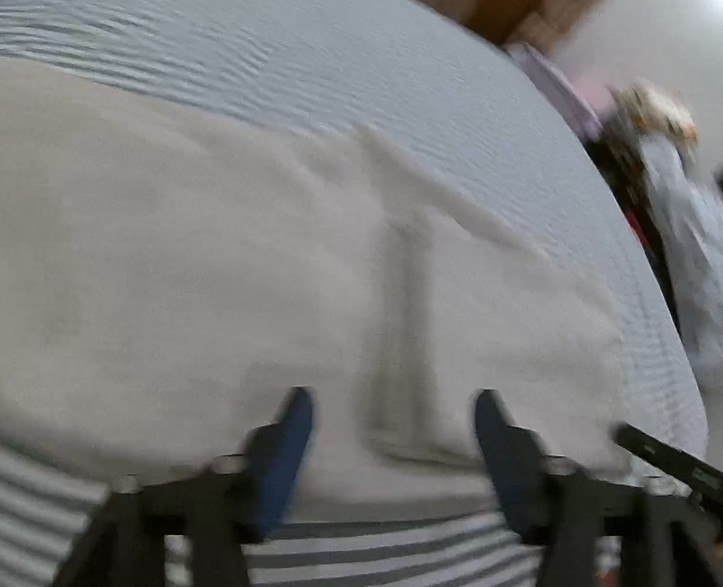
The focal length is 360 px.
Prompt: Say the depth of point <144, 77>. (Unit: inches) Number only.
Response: 8.9

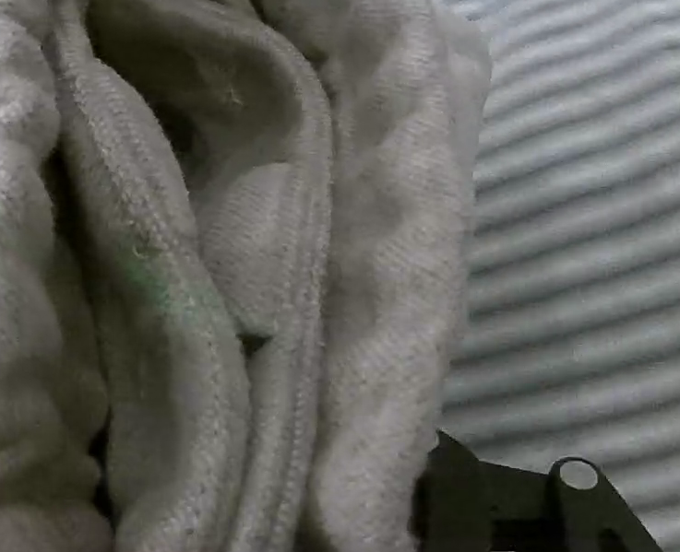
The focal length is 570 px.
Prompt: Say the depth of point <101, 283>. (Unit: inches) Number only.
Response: 3.0

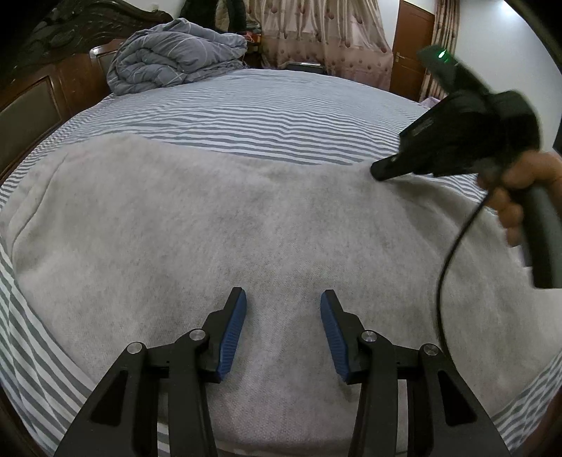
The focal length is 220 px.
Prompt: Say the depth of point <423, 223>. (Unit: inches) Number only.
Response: 6.8

